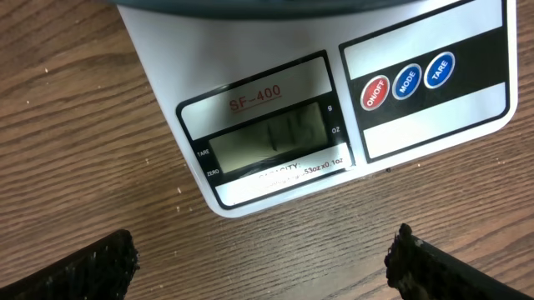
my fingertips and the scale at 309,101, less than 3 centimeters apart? Nope
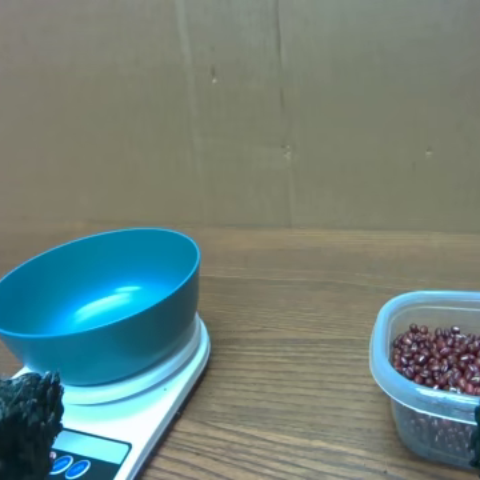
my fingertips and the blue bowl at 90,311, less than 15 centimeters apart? Nope
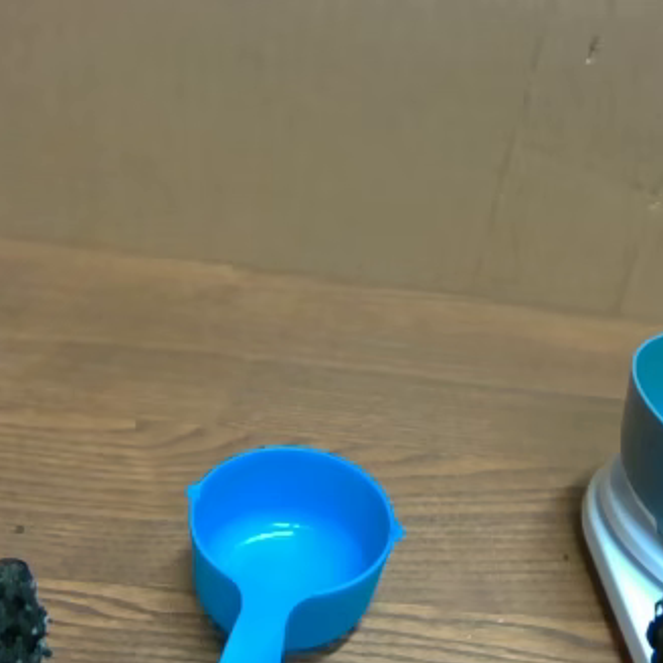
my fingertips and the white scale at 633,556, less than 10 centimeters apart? Nope
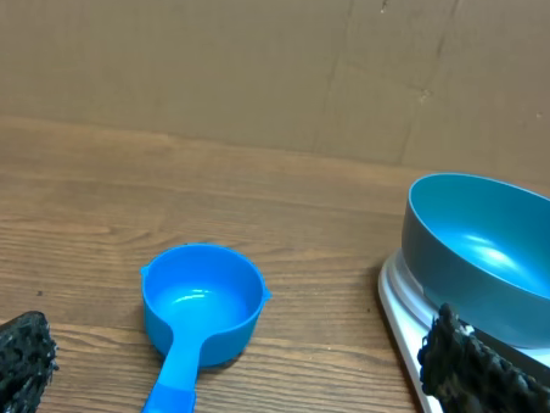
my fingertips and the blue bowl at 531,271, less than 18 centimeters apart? Nope
